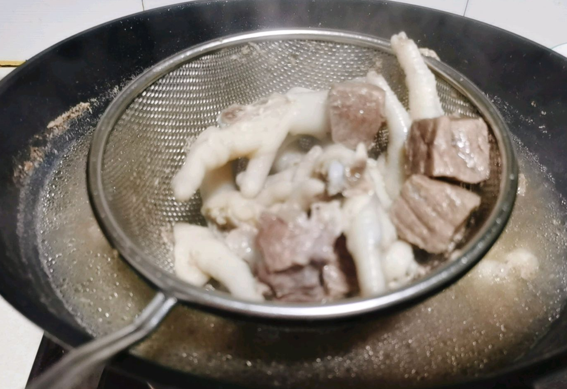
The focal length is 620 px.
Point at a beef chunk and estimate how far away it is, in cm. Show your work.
Location: (305, 255)
Edge pixels: (263, 214), (343, 295)
Span in the image = √((343 - 263)² + (295 - 214)²) = 114 px
True span ≈ 5.3 cm
Depth = focal length · true span / span in the image = 620 · 5.3 / 114 = 28.8 cm
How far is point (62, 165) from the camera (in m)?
0.38
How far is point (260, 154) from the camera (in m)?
0.33
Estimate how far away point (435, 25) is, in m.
0.41
